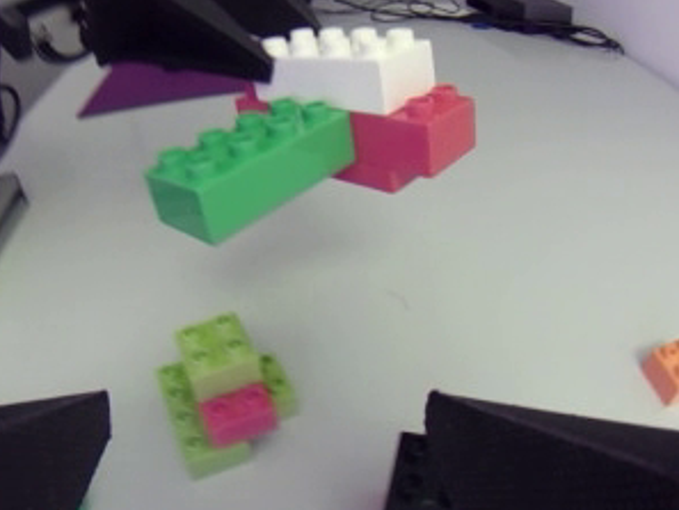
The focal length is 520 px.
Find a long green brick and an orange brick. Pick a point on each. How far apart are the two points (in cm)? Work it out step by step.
Long green brick: at (216, 351), depth ≈ 22.9 cm
Orange brick: at (673, 367), depth ≈ 23.0 cm
Gap across the image ≈ 25.4 cm
Depth gap = 23.0 − 22.9 = 0.1 cm
Total distance = √(gap across the image² + depth gap²) = √(25.4² + 0.1²) = 25.4 cm
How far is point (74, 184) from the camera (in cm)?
48.8
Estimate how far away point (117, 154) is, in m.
0.529
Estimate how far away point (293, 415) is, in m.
0.264
